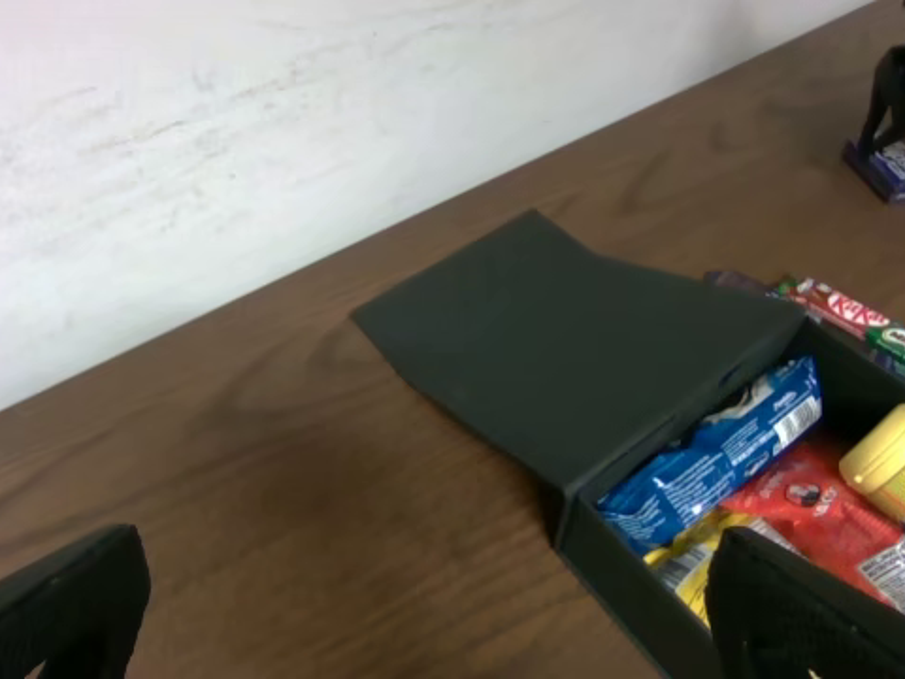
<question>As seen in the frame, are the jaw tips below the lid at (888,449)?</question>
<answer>Yes</answer>
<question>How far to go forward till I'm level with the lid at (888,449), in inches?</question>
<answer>About 7 inches</answer>
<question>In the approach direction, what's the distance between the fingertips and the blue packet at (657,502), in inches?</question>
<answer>About 8 inches</answer>
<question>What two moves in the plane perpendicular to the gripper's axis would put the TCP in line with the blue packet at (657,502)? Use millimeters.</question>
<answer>133 millimeters to the right, 160 millimeters down</answer>
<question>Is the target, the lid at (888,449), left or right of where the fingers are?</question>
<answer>Right</answer>
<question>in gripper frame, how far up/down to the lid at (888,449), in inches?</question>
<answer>5 inches down</answer>
